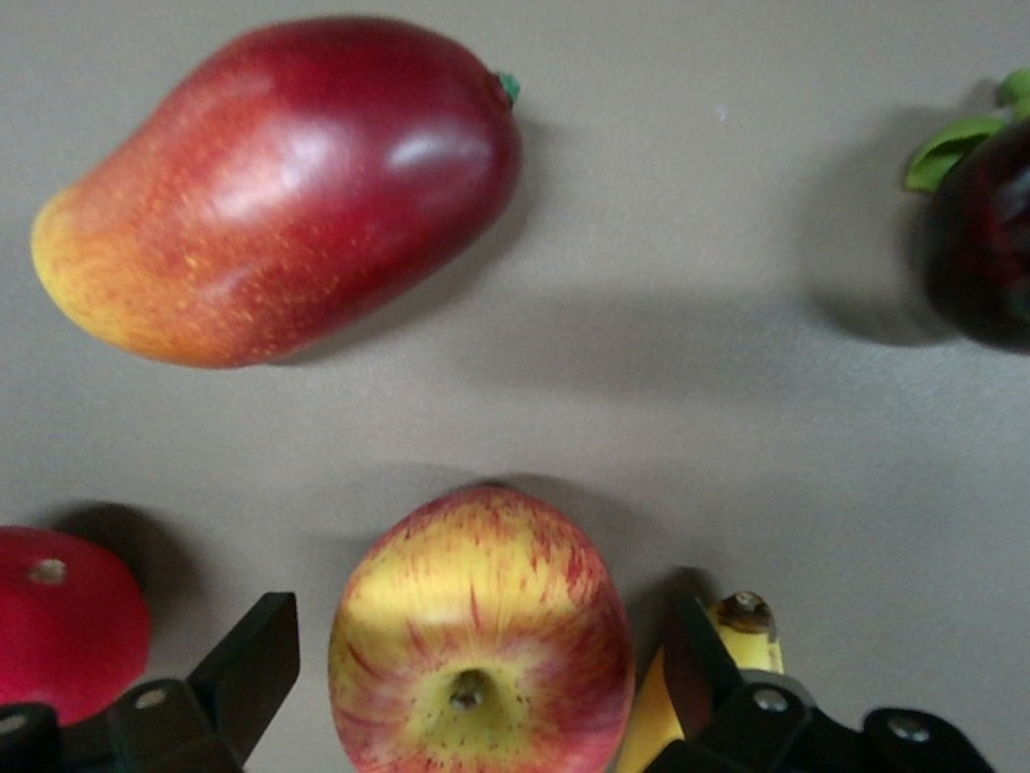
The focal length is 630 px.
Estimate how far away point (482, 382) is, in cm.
18.7
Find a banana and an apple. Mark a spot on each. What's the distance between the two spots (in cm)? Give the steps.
Banana: at (742, 619), depth ~ 16.8 cm
Apple: at (480, 651), depth ~ 12.9 cm
Offset across the image ~ 6.9 cm
Depth offset = 16.8 - 12.9 = 3.9 cm
Total distance = sqrt(offset across the image**2 + depth offset**2) = sqrt(6.9**2 + 3.9**2) = 7.9 cm
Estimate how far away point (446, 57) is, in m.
0.14
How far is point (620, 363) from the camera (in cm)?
18.4
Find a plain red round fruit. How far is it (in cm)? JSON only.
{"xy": [73, 607], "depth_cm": 15.6}
